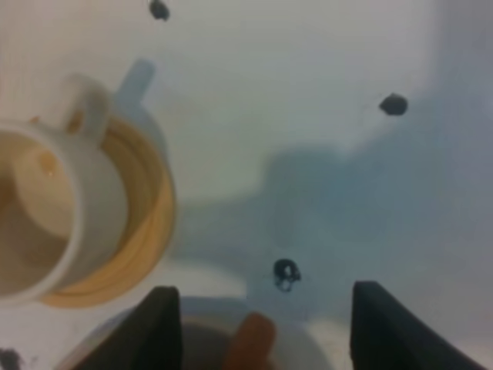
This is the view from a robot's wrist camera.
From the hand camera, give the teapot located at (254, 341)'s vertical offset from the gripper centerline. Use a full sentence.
Aligning the fingers with the teapot located at (254, 341), as seen in the wrist camera, takes a vertical move of 3.7 cm down.
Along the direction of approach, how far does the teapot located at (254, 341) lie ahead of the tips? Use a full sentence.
Depth-wise, along the approach, the teapot located at (254, 341) lies in front of the fingers by 2.9 cm.
